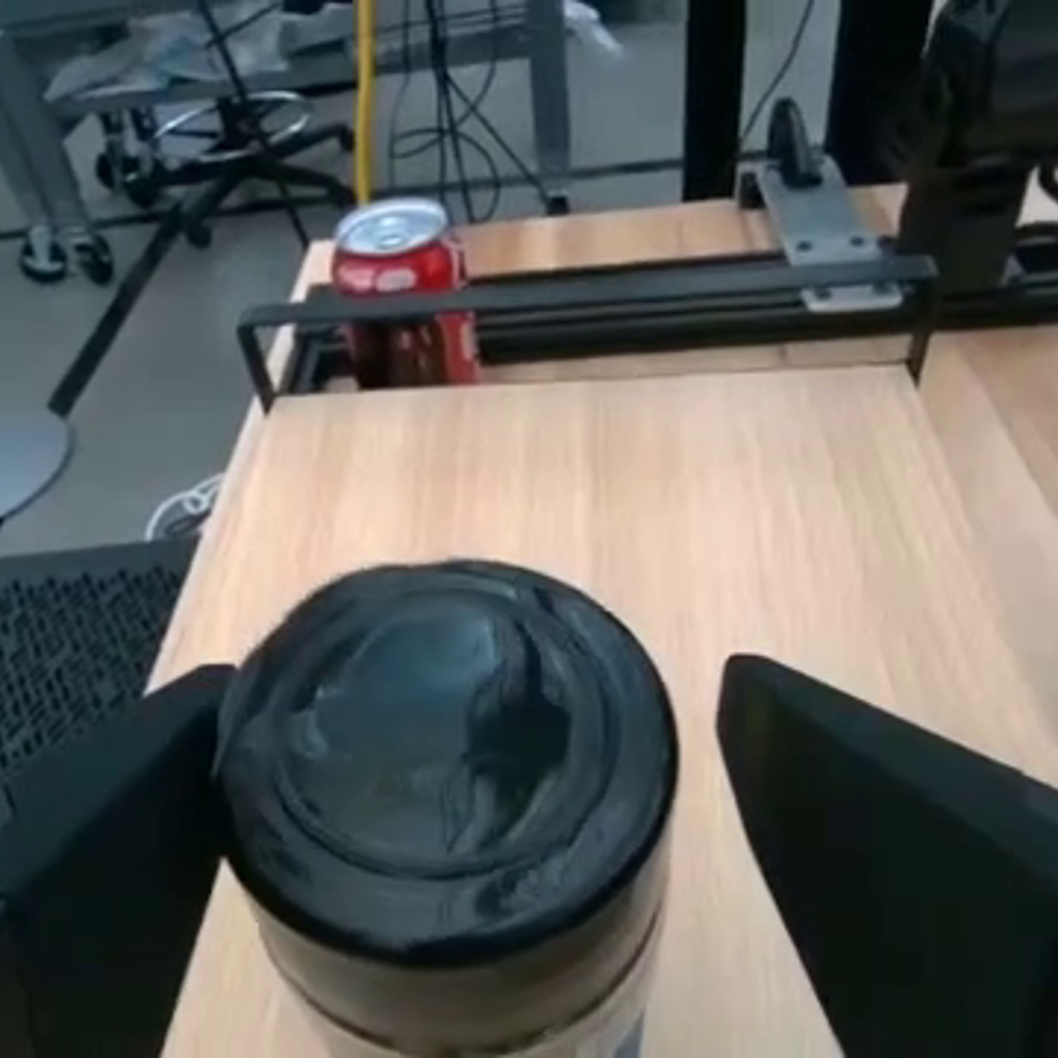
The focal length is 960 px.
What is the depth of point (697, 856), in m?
0.18
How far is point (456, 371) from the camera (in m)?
0.48
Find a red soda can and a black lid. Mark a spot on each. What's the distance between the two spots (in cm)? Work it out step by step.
Red soda can: pixel (395, 245), depth ≈ 44.5 cm
Black lid: pixel (448, 759), depth ≈ 8.2 cm
Difference across the image ≈ 15.6 cm
Depth difference = 44.5 - 8.2 = 36.3 cm
Total distance = √(difference across the image² + depth difference²) = √(15.6² + 36.3²) = 39.5 cm
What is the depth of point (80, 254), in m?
2.45
